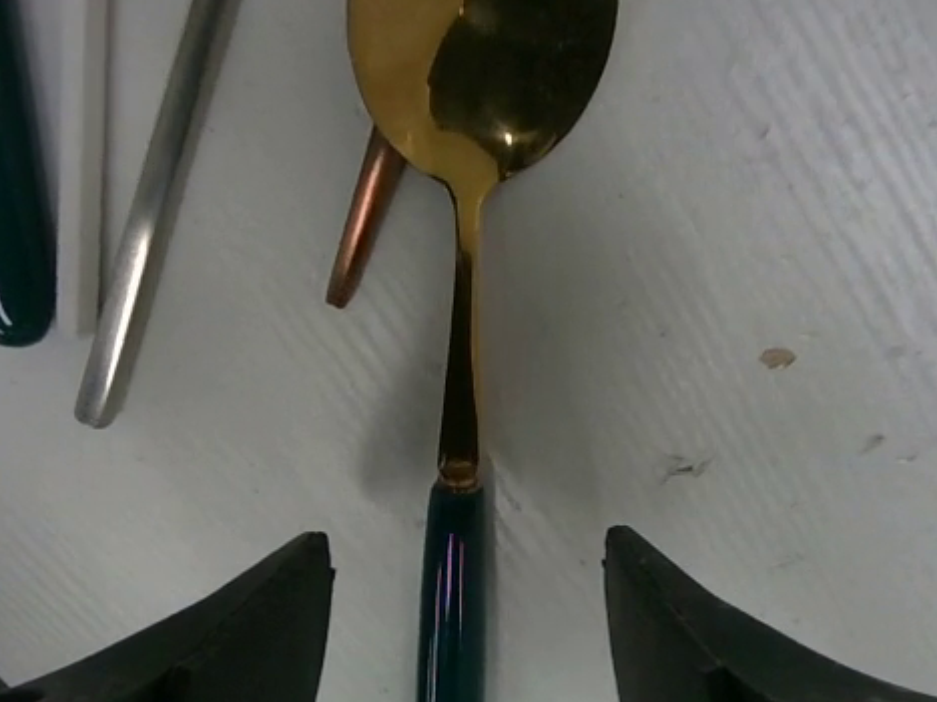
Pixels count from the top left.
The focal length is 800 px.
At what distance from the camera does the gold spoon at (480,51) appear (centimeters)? 11.6
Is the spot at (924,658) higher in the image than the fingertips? no
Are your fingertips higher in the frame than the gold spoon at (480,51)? no
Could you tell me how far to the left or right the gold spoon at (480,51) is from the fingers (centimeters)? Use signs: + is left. -0.3
